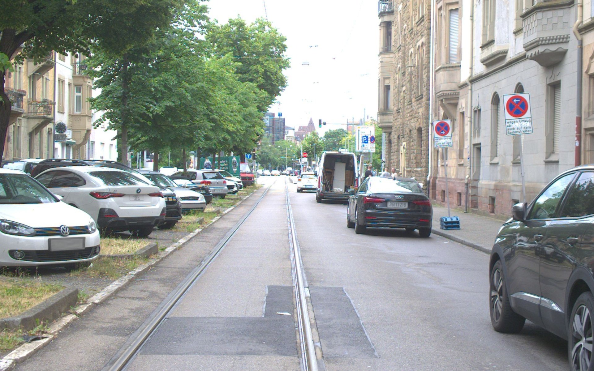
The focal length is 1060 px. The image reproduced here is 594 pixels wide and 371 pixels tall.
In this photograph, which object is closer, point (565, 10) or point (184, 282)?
point (184, 282)

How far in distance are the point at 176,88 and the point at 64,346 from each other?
26274 mm

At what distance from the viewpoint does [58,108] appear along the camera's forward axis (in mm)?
64971

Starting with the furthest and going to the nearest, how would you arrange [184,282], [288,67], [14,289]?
[288,67] > [184,282] > [14,289]

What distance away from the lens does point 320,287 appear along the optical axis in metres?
13.5

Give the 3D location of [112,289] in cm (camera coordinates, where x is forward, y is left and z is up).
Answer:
(1255, 216, -126)

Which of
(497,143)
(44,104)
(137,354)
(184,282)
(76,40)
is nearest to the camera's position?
(137,354)

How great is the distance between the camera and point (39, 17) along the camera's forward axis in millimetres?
20553

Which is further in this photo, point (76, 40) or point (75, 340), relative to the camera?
point (76, 40)

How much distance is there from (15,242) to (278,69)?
64594 millimetres

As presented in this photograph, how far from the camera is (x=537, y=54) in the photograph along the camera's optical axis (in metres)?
26.6

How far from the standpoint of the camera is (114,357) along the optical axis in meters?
8.46

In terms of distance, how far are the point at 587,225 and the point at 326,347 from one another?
2.51 m

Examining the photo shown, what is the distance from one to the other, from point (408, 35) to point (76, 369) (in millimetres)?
55794

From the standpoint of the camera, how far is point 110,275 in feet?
45.4

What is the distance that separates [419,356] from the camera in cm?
864

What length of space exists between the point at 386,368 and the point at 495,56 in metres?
26.5

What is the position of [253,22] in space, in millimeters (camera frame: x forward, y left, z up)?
(77297, 3054, 11530)

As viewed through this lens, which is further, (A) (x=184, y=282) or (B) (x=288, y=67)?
(B) (x=288, y=67)

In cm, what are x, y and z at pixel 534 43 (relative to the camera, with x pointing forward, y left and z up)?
(2647, -599, 344)

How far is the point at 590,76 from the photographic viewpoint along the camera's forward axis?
2352 centimetres

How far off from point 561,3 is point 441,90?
22387 millimetres

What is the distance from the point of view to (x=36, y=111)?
63391mm
